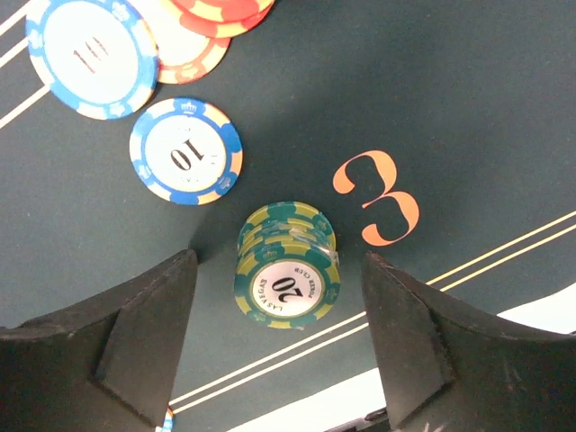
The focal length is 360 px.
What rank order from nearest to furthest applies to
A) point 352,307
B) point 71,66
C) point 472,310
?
point 472,310, point 71,66, point 352,307

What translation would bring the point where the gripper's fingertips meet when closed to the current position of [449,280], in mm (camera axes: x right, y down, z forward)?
(79, 12, 15)

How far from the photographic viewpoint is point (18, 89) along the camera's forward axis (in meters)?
0.12

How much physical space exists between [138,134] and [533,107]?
14.3cm

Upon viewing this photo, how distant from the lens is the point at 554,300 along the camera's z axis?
0.17 metres

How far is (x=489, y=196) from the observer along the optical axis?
14.5 centimetres

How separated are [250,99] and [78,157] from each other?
6.7cm

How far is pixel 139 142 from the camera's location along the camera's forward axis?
124 mm

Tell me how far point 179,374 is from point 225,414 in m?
0.04

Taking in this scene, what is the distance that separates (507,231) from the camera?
0.503ft

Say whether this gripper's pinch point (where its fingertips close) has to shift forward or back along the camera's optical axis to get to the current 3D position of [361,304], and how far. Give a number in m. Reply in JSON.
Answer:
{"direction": "forward", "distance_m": 0.019}

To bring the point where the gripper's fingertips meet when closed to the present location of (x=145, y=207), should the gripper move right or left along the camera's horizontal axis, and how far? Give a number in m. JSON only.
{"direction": "left", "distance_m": 0.052}

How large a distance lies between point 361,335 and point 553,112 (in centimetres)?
12.6

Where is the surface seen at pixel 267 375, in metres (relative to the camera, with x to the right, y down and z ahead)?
(-0.010, 0.086, 0.188)

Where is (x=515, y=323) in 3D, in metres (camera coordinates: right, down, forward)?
(0.051, 0.024, 0.077)

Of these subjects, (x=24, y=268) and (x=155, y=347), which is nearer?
(x=155, y=347)

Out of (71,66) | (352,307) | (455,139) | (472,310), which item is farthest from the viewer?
(352,307)

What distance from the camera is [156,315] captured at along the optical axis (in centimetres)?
10.4

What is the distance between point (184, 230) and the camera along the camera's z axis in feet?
0.47

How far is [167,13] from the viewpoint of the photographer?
106 mm

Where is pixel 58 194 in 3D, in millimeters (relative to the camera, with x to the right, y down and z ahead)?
(-87, -8, 134)

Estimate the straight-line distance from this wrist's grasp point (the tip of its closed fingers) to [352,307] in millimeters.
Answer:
47

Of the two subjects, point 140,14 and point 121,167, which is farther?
point 121,167

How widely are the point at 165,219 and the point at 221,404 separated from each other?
0.12 m

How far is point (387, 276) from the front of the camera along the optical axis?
0.380 ft

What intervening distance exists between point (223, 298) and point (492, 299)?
130mm

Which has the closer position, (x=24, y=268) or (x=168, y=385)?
(x=168, y=385)
